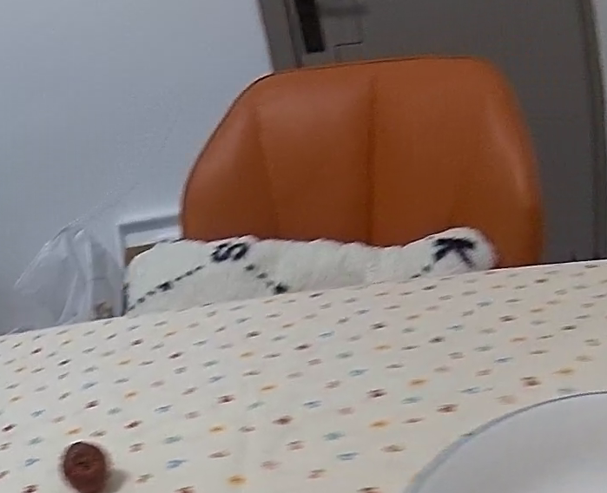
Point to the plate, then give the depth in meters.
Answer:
[481, 466], 0.229 meters

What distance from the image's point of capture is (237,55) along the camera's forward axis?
1600 mm

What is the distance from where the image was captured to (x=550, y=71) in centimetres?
159.9

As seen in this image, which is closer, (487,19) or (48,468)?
(48,468)

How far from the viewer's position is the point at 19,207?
66.93 inches

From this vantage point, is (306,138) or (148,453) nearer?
(148,453)

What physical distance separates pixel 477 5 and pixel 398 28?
0.22 metres

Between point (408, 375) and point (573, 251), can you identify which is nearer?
point (408, 375)

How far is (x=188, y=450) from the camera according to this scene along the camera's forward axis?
318 millimetres

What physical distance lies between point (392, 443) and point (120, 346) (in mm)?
234

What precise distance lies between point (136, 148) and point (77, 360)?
1.30 metres

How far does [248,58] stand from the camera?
160.4 centimetres

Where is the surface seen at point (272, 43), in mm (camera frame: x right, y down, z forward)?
(-61, -511, 1578)

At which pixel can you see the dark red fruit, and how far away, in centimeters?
(85, 466), 28.5 centimeters

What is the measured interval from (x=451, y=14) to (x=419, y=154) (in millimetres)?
965

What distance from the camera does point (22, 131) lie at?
1.64 m

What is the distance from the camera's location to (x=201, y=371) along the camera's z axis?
1.320 ft

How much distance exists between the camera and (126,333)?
1.559 feet

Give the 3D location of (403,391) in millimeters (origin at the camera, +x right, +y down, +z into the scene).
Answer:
(56, 77, 347)
